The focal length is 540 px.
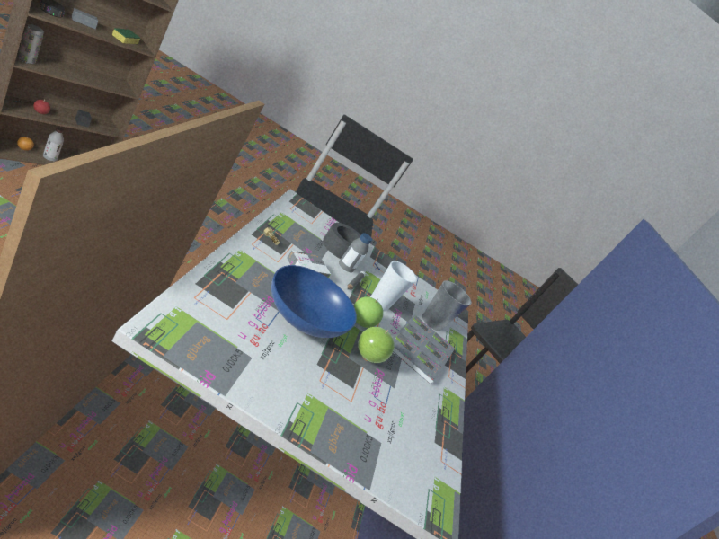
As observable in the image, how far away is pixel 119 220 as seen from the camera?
1.081 m

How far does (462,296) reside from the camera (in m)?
1.422

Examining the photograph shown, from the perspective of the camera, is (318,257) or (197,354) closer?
(197,354)

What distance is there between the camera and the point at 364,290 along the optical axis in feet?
4.470

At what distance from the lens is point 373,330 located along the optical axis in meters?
1.118

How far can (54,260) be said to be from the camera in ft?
3.052

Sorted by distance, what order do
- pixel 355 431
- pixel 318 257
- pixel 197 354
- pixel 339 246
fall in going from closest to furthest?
1. pixel 197 354
2. pixel 355 431
3. pixel 318 257
4. pixel 339 246

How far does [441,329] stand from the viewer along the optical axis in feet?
4.652

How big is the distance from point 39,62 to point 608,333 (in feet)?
7.826

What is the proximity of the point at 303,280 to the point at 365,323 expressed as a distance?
0.550 feet

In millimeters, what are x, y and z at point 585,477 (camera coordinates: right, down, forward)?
(425, 391, 1012)

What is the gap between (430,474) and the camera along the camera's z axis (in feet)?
3.198

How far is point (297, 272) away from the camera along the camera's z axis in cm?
116.7

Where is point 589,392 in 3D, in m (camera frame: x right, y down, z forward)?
(0.499, 0.266, 1.168)

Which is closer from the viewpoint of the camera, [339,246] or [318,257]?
[318,257]

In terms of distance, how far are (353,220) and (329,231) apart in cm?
133.8

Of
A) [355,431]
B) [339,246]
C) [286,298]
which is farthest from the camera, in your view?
[339,246]

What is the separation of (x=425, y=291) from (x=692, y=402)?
2.546 feet

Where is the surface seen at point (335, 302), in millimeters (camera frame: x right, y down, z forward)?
(-52, 72, 1184)

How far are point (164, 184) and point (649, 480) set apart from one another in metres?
1.089

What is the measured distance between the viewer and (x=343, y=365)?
108.0 centimetres

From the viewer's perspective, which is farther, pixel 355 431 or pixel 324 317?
pixel 324 317

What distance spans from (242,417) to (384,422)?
288 millimetres
